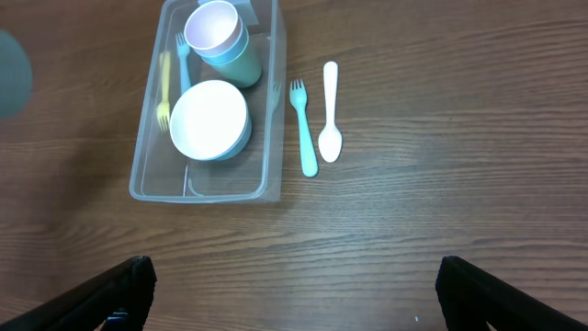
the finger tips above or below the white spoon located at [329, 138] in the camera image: below
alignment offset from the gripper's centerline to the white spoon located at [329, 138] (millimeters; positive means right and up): [52, -72]
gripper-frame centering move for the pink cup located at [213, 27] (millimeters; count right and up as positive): [-105, 73]
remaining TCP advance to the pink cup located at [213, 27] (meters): 0.360
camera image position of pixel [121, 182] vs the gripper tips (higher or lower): higher
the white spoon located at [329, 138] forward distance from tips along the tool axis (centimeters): 33.1
